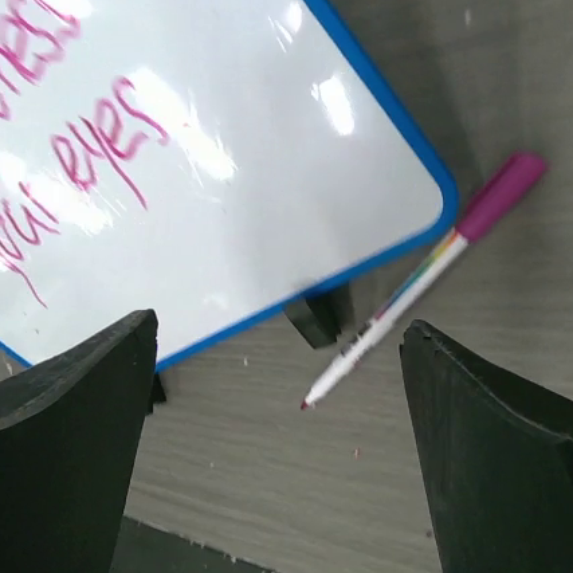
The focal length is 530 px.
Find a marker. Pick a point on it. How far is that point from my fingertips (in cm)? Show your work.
Where the fingertips would meet: pixel (276, 330), depth ≈ 14.9 cm
Marker: pixel (524, 169), depth ≈ 20.7 cm
Ahead = object depth - fingertip depth = 20.7 - 14.9 = 5.8 cm
Right of the fingertips ≈ 9.7 cm
Down from the fingertips ≈ -5.6 cm
Distance = sqrt(ahead^2 + right^2 + down^2) = sqrt(5.8^2 + 9.7^2 + (-5.6)^2) = 12.6 cm
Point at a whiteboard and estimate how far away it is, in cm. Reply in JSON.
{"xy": [106, 132], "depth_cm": 22.0}
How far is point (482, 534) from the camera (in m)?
0.090
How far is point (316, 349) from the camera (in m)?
0.281
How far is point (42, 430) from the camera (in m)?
0.081
